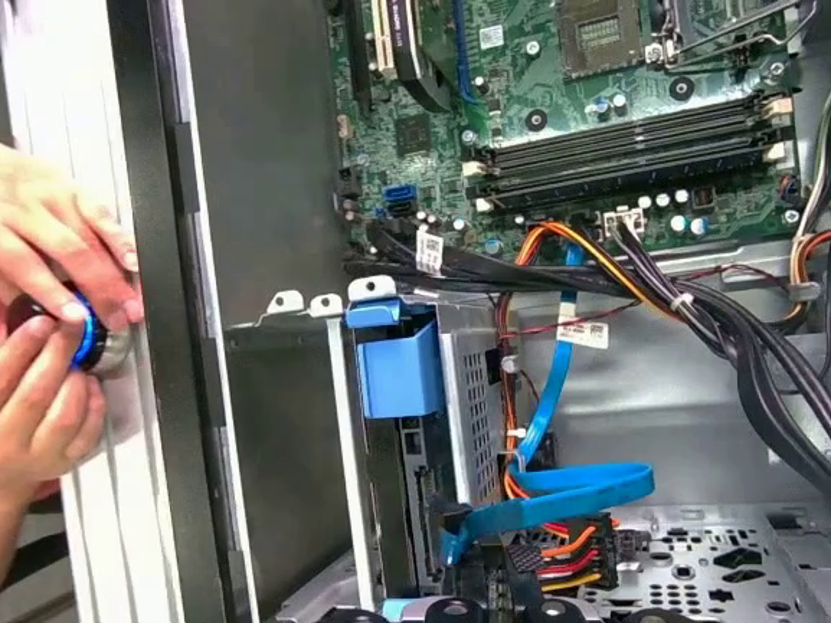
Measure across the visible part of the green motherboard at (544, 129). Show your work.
Real span: about 24.2 cm
Edge pixels: (339, 129), (792, 129)
Apparent span = 792 - 339 = 453 px
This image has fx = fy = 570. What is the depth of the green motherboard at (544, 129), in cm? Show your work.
Distance = focal length * real span / apparent span = 570 * 24.2 / 453 = 30.5 cm
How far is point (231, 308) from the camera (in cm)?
21.0
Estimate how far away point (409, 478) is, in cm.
19.8
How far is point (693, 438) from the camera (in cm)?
31.5
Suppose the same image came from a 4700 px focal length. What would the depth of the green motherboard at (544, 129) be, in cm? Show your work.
Distance = focal length * real span / apparent span = 4700 * 24.2 / 453 = 251.1 cm
